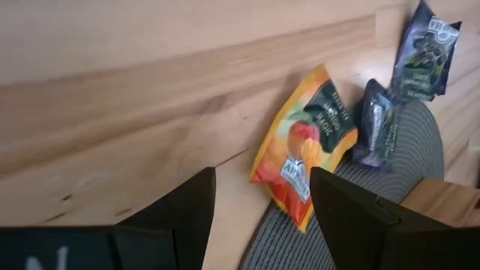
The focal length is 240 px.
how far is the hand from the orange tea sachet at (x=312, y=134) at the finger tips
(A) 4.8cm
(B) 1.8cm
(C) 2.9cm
(A) 4.8cm
